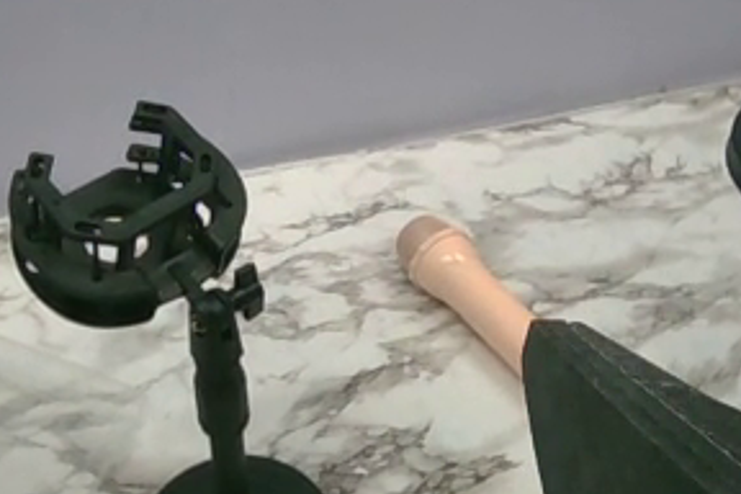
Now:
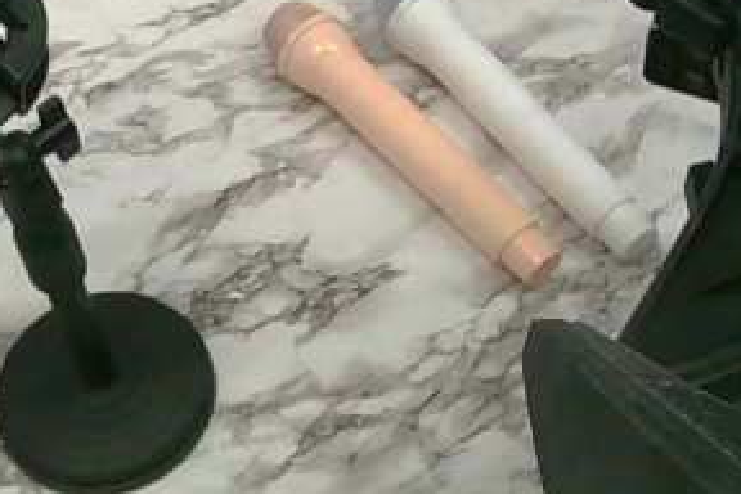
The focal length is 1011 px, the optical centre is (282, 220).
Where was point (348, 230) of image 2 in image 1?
[467, 421]
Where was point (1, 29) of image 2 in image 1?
[202, 208]
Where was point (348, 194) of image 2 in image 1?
[468, 390]
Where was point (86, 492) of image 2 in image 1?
out of view
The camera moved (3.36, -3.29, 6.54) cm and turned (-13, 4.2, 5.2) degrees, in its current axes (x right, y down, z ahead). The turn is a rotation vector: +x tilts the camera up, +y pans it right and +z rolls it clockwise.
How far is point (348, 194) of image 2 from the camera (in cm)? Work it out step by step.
Match in image 1: (468, 390)
Lens distortion: small
Corrected for the turn = (468, 390) rotated by (13, -4.2, -5.2) degrees = (395, 145)
Parallax in y = 145 - 194 = -49 px
Pixels from centre = 145 - 220 = -75 px
Depth = (focal length * move down - pixels from centre * move ahead) / parallax = (1011 * (-3.29) - (-75) * 6.54) / (-49) = (-3326.19 - (-490.5)) / (-49) = -2835.69 / (-49) = 57.9 cm
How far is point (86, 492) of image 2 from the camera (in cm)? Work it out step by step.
Match in image 1: out of view, so can't triangulate
Depth: about 47.3 cm
